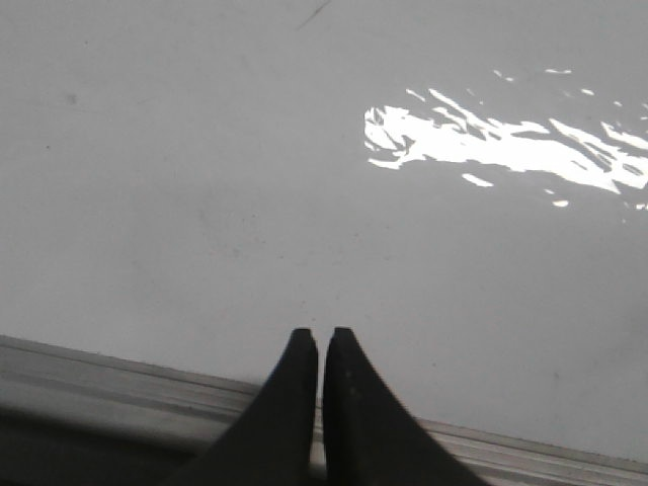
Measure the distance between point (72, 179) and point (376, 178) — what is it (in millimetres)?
102

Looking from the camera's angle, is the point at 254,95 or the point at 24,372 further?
the point at 254,95

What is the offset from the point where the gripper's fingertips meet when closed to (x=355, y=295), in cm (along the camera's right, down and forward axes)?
(1.1, -1.0, 4.5)

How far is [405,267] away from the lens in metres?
0.16

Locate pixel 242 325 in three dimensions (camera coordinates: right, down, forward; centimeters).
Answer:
(-2.6, 3.3, 15.9)

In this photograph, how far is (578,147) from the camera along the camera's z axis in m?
0.17

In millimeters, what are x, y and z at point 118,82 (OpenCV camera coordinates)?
(-72, -49, 176)

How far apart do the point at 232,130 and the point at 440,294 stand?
9.0cm

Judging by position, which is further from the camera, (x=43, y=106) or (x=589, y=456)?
(x=43, y=106)

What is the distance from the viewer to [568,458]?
0.15 metres

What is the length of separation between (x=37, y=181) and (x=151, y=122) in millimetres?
42

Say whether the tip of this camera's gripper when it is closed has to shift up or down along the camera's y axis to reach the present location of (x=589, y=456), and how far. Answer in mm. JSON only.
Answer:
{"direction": "down", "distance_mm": 38}

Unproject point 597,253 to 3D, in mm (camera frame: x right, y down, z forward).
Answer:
(90, 10, 165)

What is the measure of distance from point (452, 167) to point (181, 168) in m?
0.09

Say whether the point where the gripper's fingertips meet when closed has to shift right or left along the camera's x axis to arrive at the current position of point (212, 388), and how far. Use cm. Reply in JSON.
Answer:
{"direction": "left", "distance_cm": 3.4}

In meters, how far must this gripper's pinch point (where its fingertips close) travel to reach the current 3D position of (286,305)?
0.05

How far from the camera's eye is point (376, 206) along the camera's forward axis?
16.8 cm

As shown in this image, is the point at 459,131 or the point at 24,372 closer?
the point at 24,372

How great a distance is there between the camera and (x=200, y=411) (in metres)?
0.15

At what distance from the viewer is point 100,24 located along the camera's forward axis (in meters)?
0.18

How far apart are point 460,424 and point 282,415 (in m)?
0.10

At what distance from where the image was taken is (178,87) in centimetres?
17.6

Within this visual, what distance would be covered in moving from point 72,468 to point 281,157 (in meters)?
0.11

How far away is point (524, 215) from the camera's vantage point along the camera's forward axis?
16.8 cm

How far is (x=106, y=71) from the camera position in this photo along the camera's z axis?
0.580 feet
